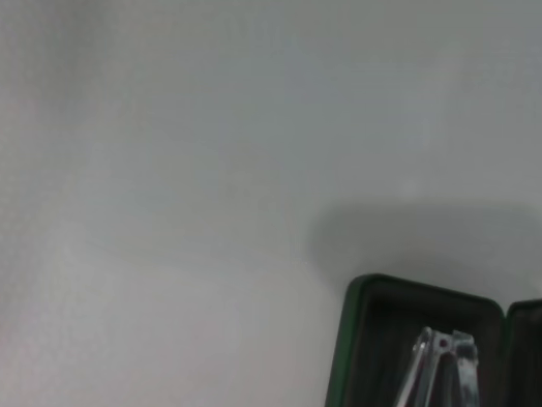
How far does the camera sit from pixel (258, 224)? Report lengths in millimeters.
265 millimetres
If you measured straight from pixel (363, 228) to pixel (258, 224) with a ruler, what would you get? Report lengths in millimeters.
48 millimetres
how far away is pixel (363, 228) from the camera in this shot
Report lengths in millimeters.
276 millimetres
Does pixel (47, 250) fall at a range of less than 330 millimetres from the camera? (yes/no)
Yes
